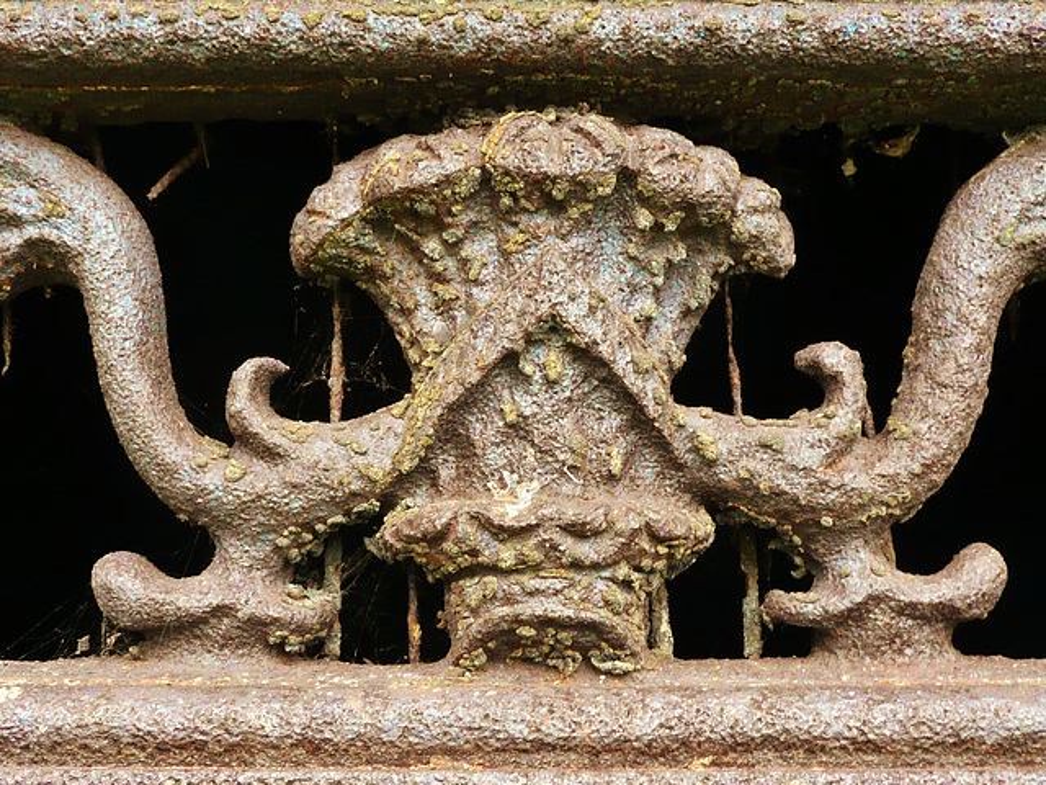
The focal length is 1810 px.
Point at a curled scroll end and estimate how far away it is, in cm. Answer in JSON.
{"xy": [210, 612], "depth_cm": 42.7}
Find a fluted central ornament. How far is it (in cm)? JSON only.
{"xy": [545, 363], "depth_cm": 41.8}
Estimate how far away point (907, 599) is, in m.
0.425
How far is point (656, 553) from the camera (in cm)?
41.9
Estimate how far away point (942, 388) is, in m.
0.429
